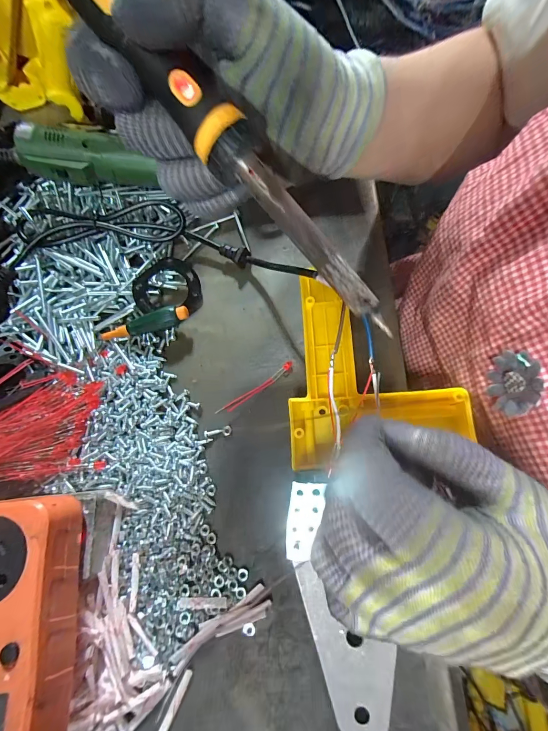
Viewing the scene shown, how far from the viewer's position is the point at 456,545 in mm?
97

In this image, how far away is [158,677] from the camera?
183mm

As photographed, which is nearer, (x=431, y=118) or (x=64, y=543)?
(x=64, y=543)

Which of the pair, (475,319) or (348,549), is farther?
(475,319)

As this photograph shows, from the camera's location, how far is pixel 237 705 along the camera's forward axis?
180 mm

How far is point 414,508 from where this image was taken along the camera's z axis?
0.102 m

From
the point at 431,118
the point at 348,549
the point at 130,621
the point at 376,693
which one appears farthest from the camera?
the point at 431,118

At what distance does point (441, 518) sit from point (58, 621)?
193 millimetres

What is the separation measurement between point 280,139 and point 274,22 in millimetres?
42

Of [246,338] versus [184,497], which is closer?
[184,497]

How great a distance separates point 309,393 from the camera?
215mm

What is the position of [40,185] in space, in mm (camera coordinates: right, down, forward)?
(-226, -174, 299)

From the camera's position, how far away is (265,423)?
9.36 inches

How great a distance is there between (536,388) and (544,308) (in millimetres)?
42

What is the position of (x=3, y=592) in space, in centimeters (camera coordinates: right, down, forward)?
(-13.3, 11.2, 15.2)

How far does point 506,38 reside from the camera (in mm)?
210

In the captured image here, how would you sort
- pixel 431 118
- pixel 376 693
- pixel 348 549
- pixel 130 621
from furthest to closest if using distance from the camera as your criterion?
pixel 431 118 → pixel 130 621 → pixel 376 693 → pixel 348 549

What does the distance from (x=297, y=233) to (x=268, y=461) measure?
16.0 centimetres

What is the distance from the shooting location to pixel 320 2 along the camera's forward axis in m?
0.275

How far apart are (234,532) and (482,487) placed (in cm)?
15.7

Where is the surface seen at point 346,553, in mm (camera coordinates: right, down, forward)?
(27, 70, 115)

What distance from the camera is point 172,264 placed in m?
0.274

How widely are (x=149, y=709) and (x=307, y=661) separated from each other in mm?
95
